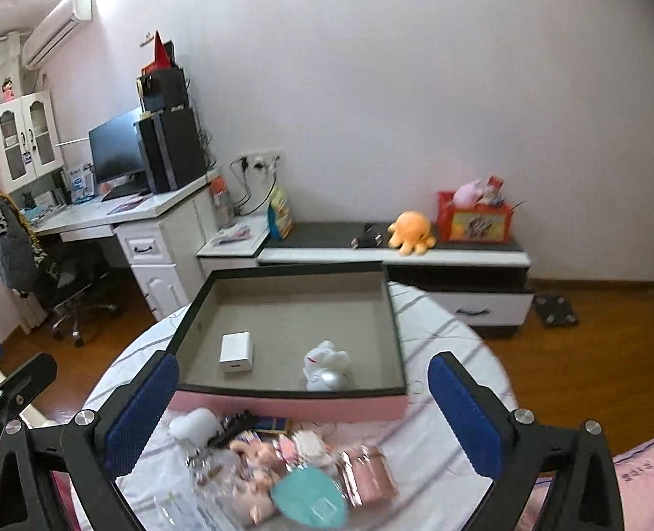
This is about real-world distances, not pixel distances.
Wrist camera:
| Euclidean pixel (514, 121)–pixel (396, 89) | 58.4 centimeters |
| pixel (202, 429) depth | 24.7 centimeters |
| range to pixel (514, 121) | 107.5 centimeters |
| farther item, pixel (409, 236) vs pixel (60, 148) | Pixel (60, 148) |
| farther target (pixel (82, 390), pixel (248, 447)) | Pixel (82, 390) |
| pixel (396, 89) depth | 112.6 centimeters |
